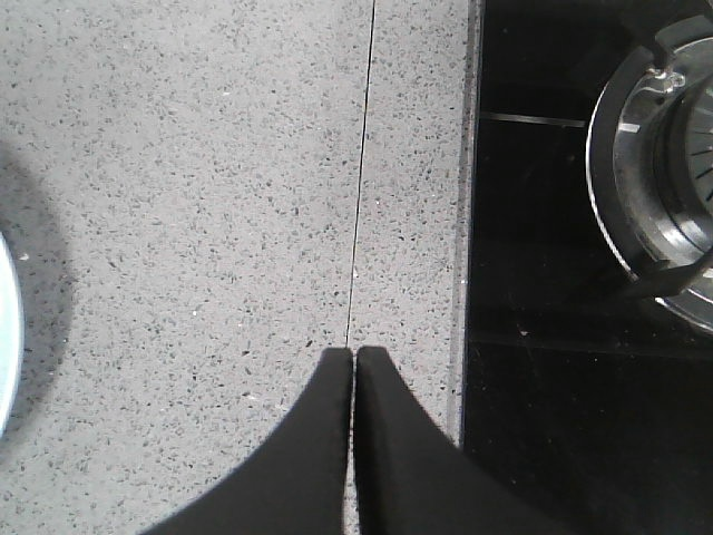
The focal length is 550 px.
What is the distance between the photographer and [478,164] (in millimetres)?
293

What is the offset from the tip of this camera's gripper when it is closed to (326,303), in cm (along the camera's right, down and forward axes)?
(-1.5, -0.3, 15.4)

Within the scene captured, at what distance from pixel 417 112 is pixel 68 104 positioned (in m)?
0.182

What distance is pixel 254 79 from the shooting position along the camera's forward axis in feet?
0.974

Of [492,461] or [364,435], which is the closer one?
[364,435]

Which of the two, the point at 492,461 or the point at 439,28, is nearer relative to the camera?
the point at 492,461

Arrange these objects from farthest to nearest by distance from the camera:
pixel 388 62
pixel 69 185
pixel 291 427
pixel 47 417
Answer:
pixel 388 62
pixel 69 185
pixel 47 417
pixel 291 427

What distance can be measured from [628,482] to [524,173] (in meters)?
0.159

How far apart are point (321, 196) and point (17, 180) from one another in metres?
0.152

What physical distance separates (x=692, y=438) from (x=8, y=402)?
0.317 metres

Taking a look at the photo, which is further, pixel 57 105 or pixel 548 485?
pixel 57 105

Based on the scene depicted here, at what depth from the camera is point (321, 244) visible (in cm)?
28.0

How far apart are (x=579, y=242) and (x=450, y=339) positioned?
86mm

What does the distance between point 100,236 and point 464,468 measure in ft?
0.817

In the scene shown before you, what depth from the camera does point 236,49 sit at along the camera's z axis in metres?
0.300

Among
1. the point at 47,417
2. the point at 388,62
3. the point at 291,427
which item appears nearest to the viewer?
the point at 291,427

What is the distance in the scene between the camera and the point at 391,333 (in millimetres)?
273

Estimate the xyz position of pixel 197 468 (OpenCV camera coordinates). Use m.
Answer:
(-0.074, 0.101, 0.256)

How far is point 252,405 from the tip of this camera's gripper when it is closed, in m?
0.157

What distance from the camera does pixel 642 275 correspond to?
0.924 feet

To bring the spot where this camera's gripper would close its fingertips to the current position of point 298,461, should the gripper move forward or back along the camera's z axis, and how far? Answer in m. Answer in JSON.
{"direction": "back", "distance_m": 0.047}

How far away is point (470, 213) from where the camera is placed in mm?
287

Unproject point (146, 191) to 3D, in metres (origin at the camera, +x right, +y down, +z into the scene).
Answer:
(-0.107, -0.030, 0.281)

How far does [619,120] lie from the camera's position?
29.5cm

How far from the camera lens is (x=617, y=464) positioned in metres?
0.267

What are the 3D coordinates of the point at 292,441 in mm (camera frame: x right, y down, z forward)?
(-9, 28, 79)

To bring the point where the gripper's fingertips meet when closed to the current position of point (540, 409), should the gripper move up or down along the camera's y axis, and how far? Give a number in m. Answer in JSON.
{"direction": "down", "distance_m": 0.048}
